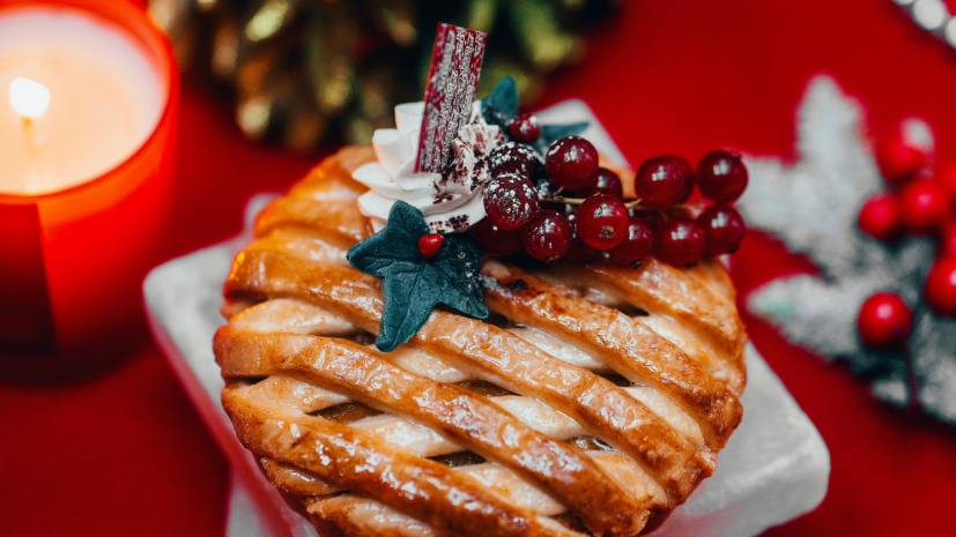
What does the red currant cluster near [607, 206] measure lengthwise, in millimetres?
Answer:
Somewhere around 44 mm.
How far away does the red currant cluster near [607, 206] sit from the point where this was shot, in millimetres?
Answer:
I'd estimate 208 mm.
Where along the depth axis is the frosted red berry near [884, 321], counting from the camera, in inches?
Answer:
It's roughly 10.6 in from the lens.
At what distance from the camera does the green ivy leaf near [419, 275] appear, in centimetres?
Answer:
21.2 cm or so.
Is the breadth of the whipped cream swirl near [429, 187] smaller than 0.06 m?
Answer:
Yes.
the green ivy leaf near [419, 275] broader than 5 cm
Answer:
No.
